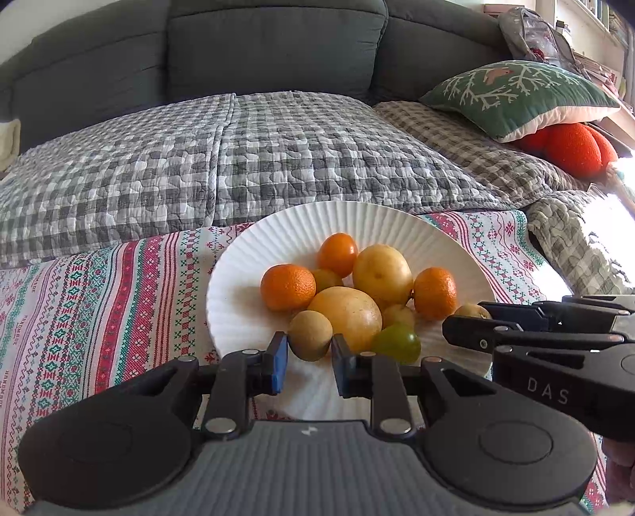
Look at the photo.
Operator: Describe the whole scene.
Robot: A white ribbed plate of mixed fruit, including orange, yellow, tan and green pieces, sits on a patterned red, green and white cloth. Behind it is a dark grey sofa covered with a grey and white checked quilt, with a green pillow and a red-orange cushion-like object on the right. Black gripper jaws reach in from the bottom, and another black gripper comes in from the right.
Operator: What's the camera depth reading for point (210, 39)?
Robot: 553 millimetres
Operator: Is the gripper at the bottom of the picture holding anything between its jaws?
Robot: No, its jaws are open and empty.
Operator: Which one's nearer, the grey checked quilt at (199, 167) or the green embroidered pillow at (516, 95)?
Robot: the grey checked quilt
Operator: Is the distance from the camera to the white ribbed plate at (254, 254) smaller than the distance from the camera to the green fruit at (397, 341)? Answer yes or no.
Robot: no
Operator: Where along the depth axis is the small tan fruit at (310, 335), counting from the camera?
Robot: 148 millimetres
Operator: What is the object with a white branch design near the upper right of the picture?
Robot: It is a green decorative pillow.
